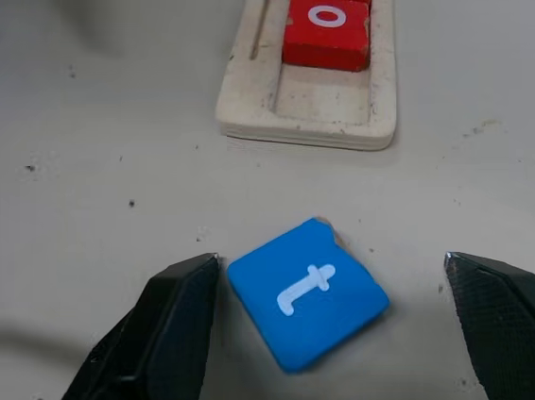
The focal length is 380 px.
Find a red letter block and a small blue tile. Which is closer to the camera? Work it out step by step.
Red letter block: at (326, 35), depth ~ 13.2 cm
Small blue tile: at (307, 294), depth ~ 8.9 cm
Comparison: 8.9 < 13.2
Closer to the camera: small blue tile
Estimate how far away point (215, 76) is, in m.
0.133
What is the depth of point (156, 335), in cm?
6.4
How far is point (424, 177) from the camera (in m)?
0.116
